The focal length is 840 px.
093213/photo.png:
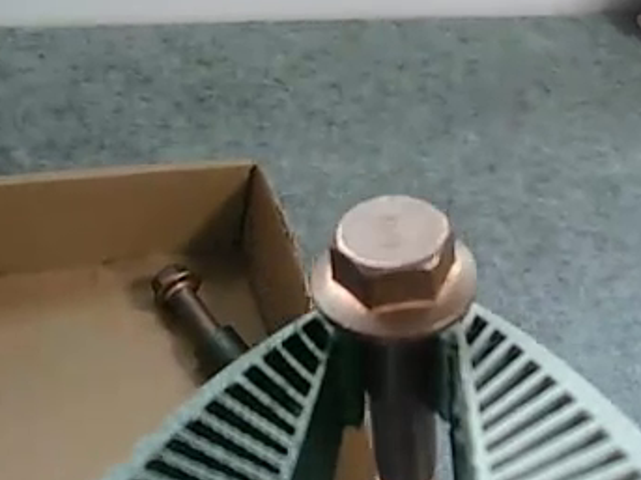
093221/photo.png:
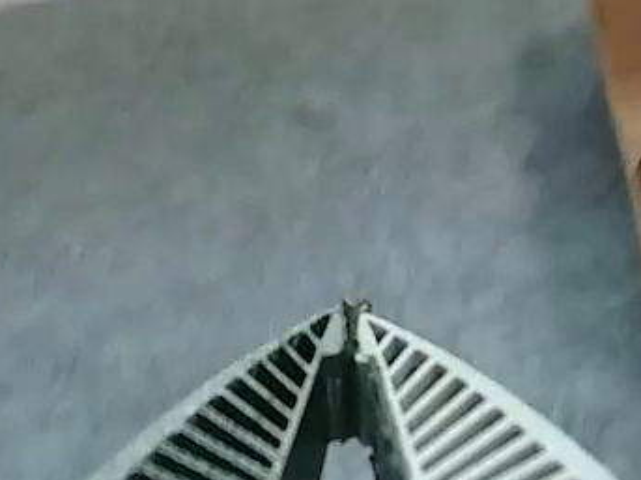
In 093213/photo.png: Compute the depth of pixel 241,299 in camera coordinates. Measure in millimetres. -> 367
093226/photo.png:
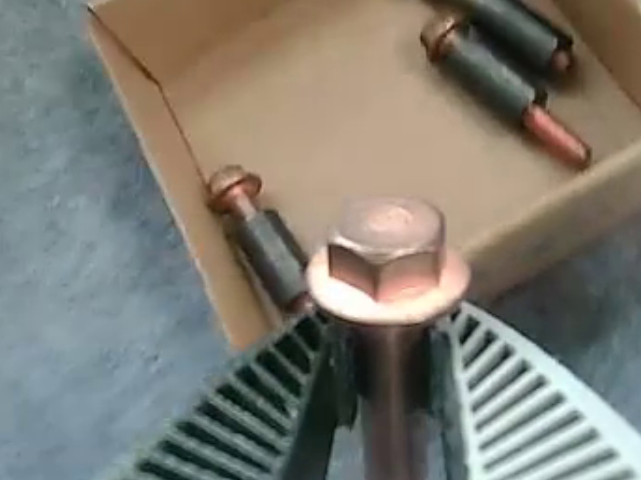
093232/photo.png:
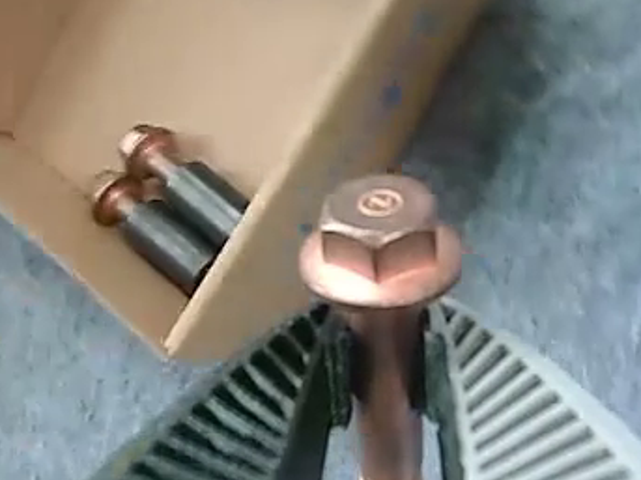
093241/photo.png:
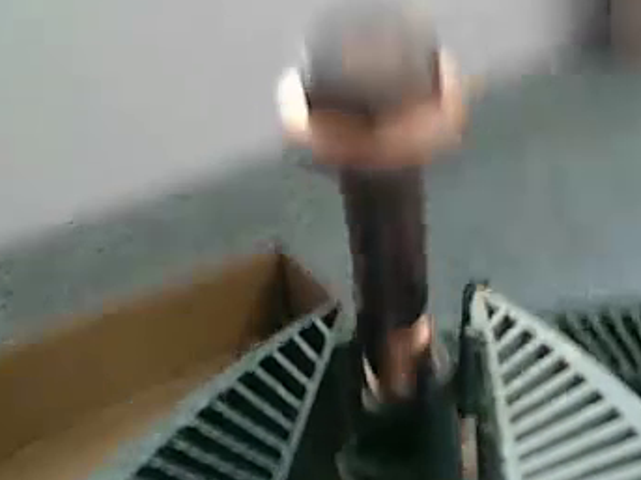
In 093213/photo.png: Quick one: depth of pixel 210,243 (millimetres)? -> 379
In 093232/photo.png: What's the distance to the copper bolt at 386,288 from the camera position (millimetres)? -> 113
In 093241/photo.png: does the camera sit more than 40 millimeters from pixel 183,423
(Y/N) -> Y
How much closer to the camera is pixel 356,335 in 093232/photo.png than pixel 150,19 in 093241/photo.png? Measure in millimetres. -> 367
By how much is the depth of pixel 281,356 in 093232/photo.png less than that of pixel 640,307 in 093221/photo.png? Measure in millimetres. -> 145
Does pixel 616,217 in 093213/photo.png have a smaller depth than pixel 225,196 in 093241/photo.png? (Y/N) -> Y
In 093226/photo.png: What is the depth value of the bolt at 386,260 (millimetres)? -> 105
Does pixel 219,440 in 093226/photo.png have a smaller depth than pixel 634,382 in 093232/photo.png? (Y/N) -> Y
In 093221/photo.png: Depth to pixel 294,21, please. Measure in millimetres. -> 442
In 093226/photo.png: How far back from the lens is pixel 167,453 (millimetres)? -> 97
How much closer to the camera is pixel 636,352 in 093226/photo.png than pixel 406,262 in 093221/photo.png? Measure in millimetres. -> 45
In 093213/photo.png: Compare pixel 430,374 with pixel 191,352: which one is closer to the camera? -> pixel 430,374
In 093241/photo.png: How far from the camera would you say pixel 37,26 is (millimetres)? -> 461
